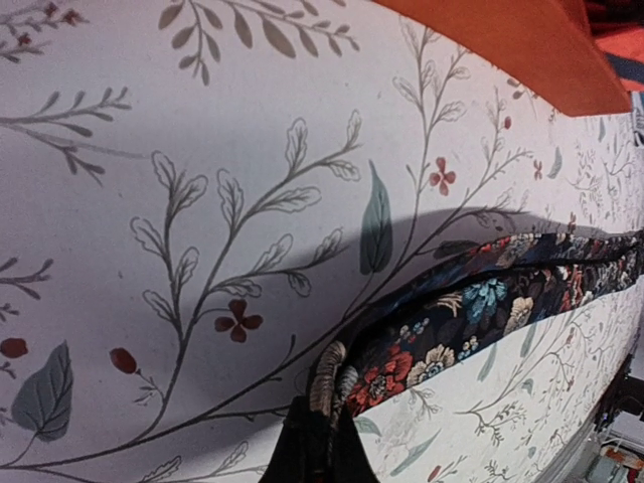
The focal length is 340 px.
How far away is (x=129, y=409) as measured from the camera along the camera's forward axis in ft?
0.247

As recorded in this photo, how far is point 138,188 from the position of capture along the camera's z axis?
7.3 centimetres

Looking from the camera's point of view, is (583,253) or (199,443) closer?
(199,443)

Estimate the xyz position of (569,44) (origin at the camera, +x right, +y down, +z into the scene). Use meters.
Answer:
(0.099, -0.076, 0.096)

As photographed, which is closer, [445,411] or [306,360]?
[306,360]

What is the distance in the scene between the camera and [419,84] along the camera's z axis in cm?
11.1

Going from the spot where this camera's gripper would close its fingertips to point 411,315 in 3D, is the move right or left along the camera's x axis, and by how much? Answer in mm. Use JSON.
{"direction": "right", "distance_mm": 31}

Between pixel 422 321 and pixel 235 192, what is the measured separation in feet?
0.248

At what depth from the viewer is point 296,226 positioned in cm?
9.4

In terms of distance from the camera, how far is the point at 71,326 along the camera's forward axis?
0.221ft

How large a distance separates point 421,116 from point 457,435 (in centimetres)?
15.5

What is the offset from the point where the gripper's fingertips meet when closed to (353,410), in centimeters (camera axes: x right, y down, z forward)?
(1.1, 0.4, 0.7)

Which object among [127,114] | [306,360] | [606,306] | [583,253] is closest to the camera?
[127,114]

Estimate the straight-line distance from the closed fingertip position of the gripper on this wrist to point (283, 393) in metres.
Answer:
0.012

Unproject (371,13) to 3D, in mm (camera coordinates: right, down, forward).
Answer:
(18, -76, 99)

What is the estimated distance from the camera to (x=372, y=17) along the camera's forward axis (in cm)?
9.9

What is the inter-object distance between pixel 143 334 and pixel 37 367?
0.032 metres

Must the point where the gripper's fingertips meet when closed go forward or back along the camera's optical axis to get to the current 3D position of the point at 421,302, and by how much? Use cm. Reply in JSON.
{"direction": "forward", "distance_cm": 2.3}

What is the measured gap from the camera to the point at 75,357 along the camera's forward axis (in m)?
0.068

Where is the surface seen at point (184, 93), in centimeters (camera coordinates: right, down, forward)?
(-3.3, -3.6, 7.6)

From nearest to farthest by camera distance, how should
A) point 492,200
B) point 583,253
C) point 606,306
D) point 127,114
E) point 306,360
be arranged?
point 127,114 → point 306,360 → point 492,200 → point 583,253 → point 606,306

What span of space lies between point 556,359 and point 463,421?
0.122 meters

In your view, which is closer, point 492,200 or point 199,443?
point 199,443

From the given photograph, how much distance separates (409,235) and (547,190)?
11.6 cm

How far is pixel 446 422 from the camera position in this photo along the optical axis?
14.2 cm

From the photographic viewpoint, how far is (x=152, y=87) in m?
0.072

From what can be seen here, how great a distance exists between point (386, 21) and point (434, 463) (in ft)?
0.653
